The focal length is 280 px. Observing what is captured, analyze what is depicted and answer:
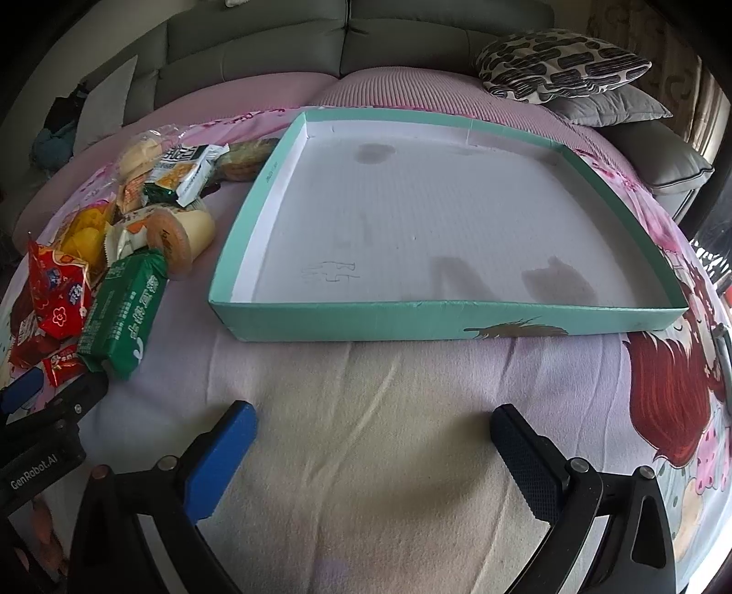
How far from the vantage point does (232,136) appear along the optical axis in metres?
0.25

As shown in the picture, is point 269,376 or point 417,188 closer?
point 269,376

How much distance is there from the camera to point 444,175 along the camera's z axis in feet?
0.63

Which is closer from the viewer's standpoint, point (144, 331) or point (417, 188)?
point (144, 331)

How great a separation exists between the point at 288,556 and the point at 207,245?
17.0cm

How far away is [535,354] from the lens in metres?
0.12

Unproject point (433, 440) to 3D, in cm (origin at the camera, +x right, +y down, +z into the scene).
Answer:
(2.4, 4.5, 9.9)

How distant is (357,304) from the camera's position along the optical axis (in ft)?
0.31

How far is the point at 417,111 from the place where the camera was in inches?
8.41

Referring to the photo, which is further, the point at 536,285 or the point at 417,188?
the point at 417,188

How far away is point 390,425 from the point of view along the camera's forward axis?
0.10 m

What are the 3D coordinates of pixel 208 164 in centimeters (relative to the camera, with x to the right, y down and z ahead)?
(-12.8, -12.5, 16.9)

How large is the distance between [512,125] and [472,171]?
0.25 m

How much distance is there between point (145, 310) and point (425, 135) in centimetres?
27.5

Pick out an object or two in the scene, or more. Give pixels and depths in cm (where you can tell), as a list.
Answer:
- black-and-white patterned cushion (562, 62)
- grey cushion (613, 107)
- shallow teal box (449, 320): 10.4 cm

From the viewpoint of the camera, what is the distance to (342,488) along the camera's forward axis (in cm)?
8.9

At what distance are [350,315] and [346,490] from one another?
2.53 inches

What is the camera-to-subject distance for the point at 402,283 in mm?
135
